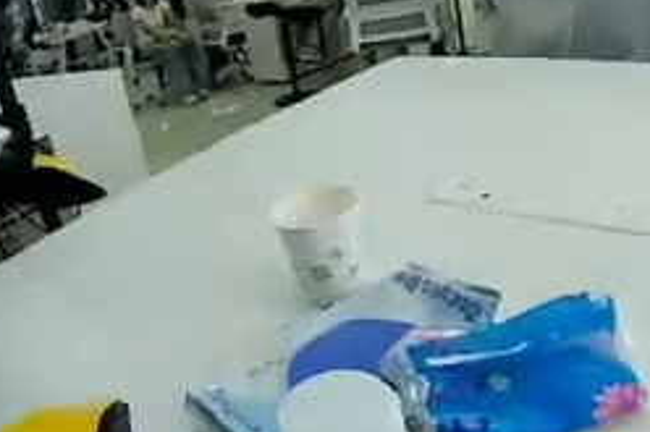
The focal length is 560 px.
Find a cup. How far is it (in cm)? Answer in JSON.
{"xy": [318, 218], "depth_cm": 45.1}
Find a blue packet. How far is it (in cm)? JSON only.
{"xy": [538, 375], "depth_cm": 29.8}
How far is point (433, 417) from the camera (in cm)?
29.4
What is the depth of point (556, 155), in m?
0.59
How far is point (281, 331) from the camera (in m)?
0.41
